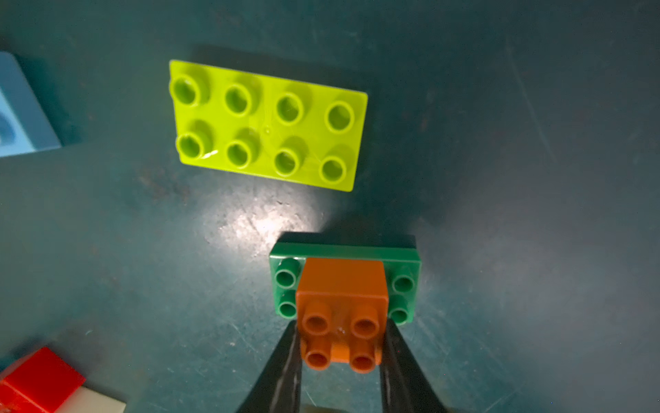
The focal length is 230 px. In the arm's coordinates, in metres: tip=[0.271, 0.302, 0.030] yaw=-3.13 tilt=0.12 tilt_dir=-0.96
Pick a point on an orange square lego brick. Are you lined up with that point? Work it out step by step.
Orange square lego brick: pixel (342, 286)
Going straight down, the gripper lands at: (335, 335)
Gap right in the picture ~ 0.002 m
Gap up in the picture ~ 0.027 m
Picture right, in the arm's axes = (cos(yaw), sin(yaw)) = (cos(-3.13), sin(-3.13)) = (-1.000, -0.012)
Picture up, in the arm's axes = (-sin(yaw), cos(yaw)) = (0.012, -1.000)
Move = gap right * picture right + gap up * picture up = 0.002 * (-1.000, -0.012) + 0.027 * (0.012, -1.000) = (-0.002, -0.027) m
Target = tip + move = (0.271, 0.302) + (-0.002, -0.027) = (0.269, 0.275) m
Distance to move = sqrt((-0.002)**2 + (-0.027)**2) = 0.027 m
Lined up (within 0.02 m)? 0.027 >= 0.02, so no
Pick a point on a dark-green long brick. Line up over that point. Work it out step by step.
Dark-green long brick: pixel (342, 250)
Going straight down, the gripper lands at: (335, 335)
Gap right in the picture ~ 0.001 m
Gap up in the picture ~ 0.028 m
Picture right, in the arm's axes = (cos(yaw), sin(yaw)) = (cos(-3.13), sin(-3.13)) = (-1.000, -0.012)
Picture up, in the arm's axes = (-sin(yaw), cos(yaw)) = (0.012, -1.000)
Move = gap right * picture right + gap up * picture up = 0.001 * (-1.000, -0.012) + 0.028 * (0.012, -1.000) = (-0.001, -0.028) m
Target = tip + move = (0.271, 0.302) + (-0.001, -0.028) = (0.270, 0.274) m
Distance to move = sqrt((-0.001)**2 + (-0.028)**2) = 0.028 m
Lined up before moving (within 0.02 m)? 0.028 >= 0.02, so no
